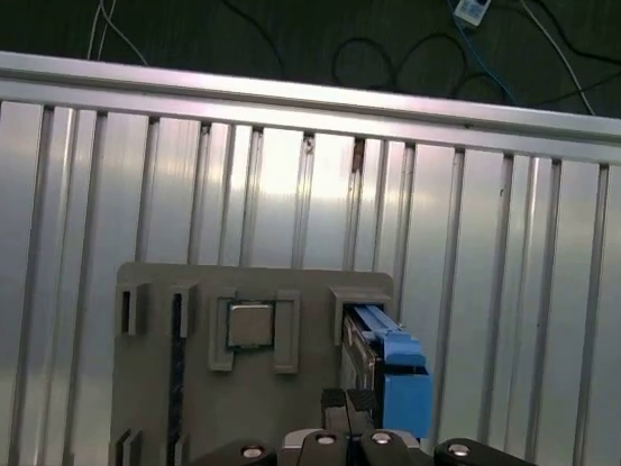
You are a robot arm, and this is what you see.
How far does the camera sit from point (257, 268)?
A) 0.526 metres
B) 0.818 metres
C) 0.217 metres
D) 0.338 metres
D)
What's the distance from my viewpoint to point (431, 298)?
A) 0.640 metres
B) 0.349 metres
B)
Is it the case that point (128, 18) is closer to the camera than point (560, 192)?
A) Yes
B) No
B)
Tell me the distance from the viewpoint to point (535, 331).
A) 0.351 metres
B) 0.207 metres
A)
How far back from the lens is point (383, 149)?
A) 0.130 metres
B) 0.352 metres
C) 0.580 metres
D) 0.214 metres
B)
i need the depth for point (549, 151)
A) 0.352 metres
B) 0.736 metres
A)
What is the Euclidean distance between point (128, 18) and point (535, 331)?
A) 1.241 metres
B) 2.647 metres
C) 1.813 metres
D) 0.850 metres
A)
